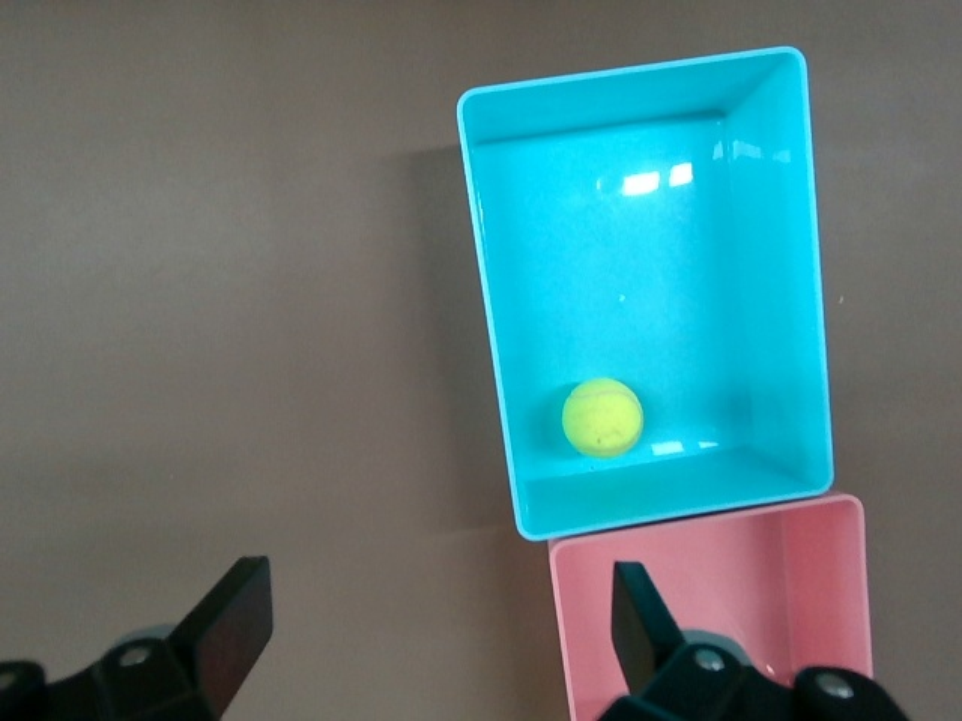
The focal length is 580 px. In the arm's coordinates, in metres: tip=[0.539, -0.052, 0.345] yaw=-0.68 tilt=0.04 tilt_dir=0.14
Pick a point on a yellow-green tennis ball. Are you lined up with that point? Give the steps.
Yellow-green tennis ball: at (603, 416)
Going straight down, the gripper lands at: (458, 396)
Error right in the picture ≈ 0.114 m
Error up in the picture ≈ -0.011 m
Picture right, in the arm's axes = (cos(yaw), sin(yaw)) = (cos(-0.68), sin(-0.68)) = (0.778, -0.629)
Picture up, in the arm's axes = (-sin(yaw), cos(yaw)) = (0.629, 0.778)
Move = error right × picture right + error up × picture up = 0.114 × (0.778, -0.629) + (-0.011) × (0.629, 0.778) = (0.082, -0.080) m
Goal = tip + move = (0.539, -0.052) + (0.082, -0.080) = (0.621, -0.132) m
Length of the move = √(0.082² + (-0.080)²) = 0.115 m
Lined up (within 0.02 m)? 0.115 ≥ 0.02, so no
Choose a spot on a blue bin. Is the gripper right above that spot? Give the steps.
Blue bin: at (642, 196)
Going straight down, the gripper lands at: (458, 396)
Error right in the picture ≈ 0.162 m
Error up in the picture ≈ 0.171 m
Picture right, in the arm's axes = (cos(yaw), sin(yaw)) = (cos(-0.68), sin(-0.68)) = (0.778, -0.629)
Picture up, in the arm's axes = (-sin(yaw), cos(yaw)) = (0.629, 0.778)
Move = error right × picture right + error up × picture up = 0.162 × (0.778, -0.629) + 0.171 × (0.629, 0.778) = (0.234, 0.031) m
Goal = tip + move = (0.539, -0.052) + (0.234, 0.031) = (0.773, -0.021) m
Length of the move = √(0.234² + 0.031²) = 0.236 m
Lined up (within 0.02 m)? 0.236 ≥ 0.02, so no
